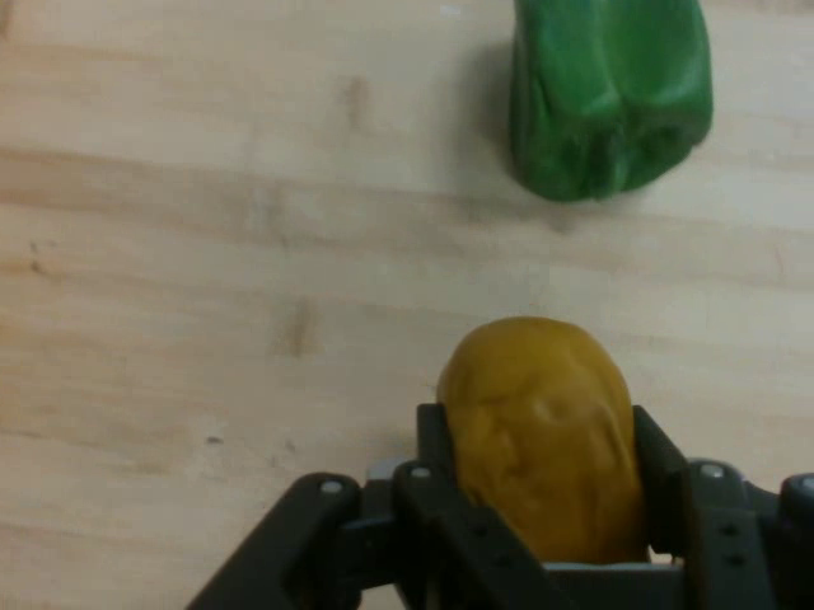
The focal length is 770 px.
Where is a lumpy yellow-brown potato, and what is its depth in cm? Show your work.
Location: (541, 426)
Endpoints: (454, 453), (632, 432)
Size in pixels = sqrt((632 - 454)^2 + (453 - 432)^2) = 179 px
Actual size ≈ 3.7 cm
Depth = focal length * actual size / size in pixels = 770 * 3.7 / 179 = 15.9 cm
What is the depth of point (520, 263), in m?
0.303
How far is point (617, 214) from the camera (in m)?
0.307
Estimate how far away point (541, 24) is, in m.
0.259
